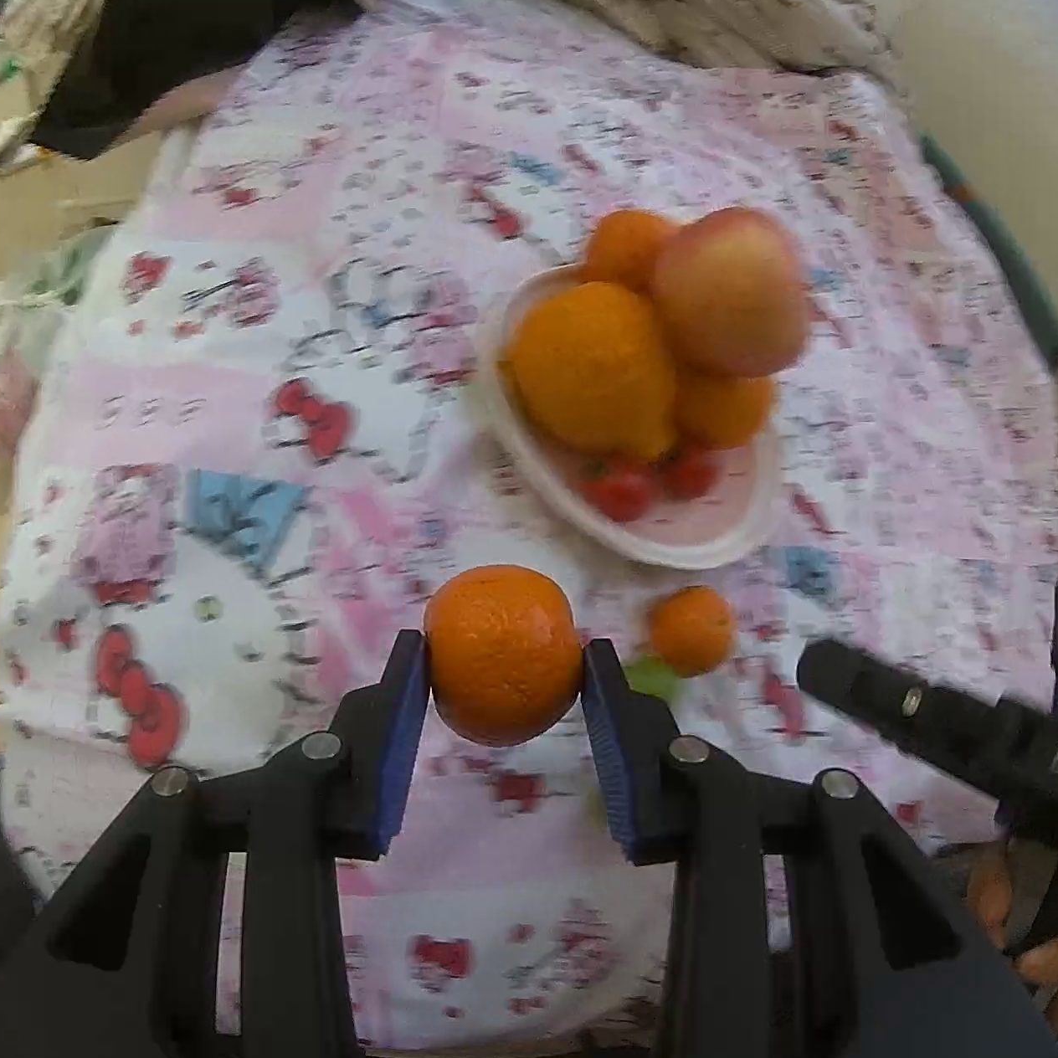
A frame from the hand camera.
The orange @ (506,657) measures 0.034 m across.
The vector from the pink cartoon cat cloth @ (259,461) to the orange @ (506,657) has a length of 0.151 m.
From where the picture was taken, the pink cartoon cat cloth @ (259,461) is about 0.202 m away.
